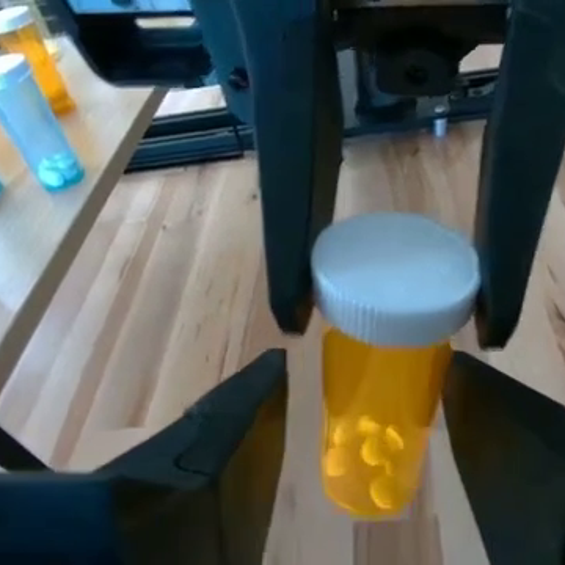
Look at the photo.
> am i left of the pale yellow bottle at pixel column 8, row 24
No.
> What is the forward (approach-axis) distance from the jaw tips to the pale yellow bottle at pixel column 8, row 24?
9.2 inches.
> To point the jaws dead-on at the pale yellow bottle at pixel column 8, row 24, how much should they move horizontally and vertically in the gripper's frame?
Left: 7.8 inches; up: 3.9 inches.
